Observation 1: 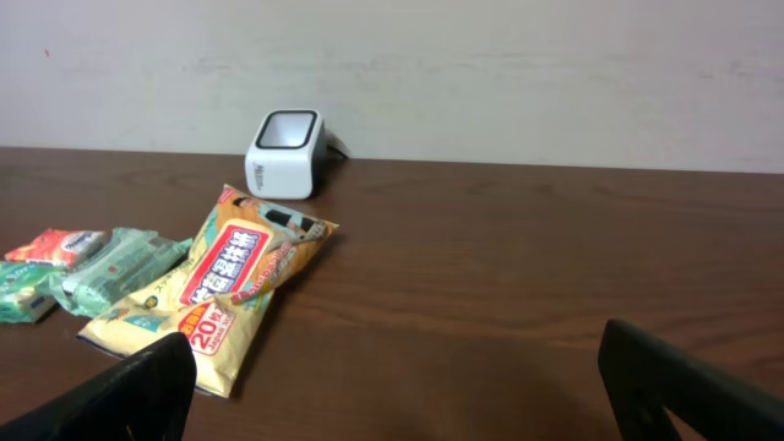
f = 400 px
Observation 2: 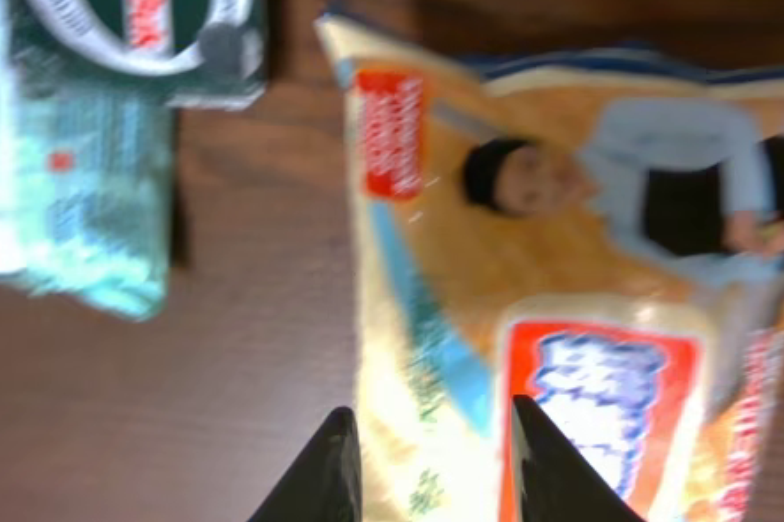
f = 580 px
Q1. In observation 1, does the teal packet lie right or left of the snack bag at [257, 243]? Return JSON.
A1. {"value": "left"}

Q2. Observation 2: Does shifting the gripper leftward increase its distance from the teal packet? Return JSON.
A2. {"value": false}

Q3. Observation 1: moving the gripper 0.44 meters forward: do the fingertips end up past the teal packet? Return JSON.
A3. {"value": true}

